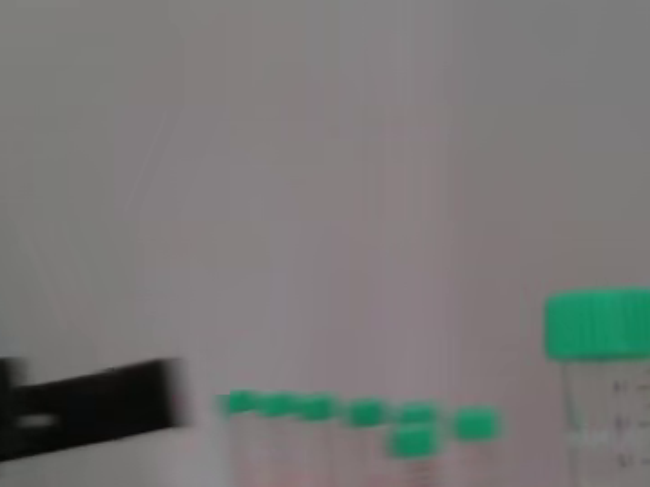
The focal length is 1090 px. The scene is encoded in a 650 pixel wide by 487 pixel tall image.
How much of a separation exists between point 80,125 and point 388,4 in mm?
325

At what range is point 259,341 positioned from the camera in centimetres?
72.2

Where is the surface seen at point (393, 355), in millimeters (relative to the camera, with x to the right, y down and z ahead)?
(40, 65, 633)

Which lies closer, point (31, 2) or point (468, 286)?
point (468, 286)

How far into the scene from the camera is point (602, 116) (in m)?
0.50

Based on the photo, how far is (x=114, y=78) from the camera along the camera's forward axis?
0.80 m

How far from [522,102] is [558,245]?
7.3 centimetres

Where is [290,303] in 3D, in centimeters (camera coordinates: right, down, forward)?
(-2.2, 3.8, 69.6)

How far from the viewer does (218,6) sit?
714 millimetres

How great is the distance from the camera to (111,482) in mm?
859

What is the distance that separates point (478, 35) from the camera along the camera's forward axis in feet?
1.82

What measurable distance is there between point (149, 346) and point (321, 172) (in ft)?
0.73

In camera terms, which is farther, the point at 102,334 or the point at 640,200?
the point at 102,334

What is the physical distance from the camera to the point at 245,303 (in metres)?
0.73

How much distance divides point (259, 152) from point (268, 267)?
74mm

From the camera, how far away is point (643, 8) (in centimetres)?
47.7

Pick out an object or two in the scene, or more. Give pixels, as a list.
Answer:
- tube (612, 484)
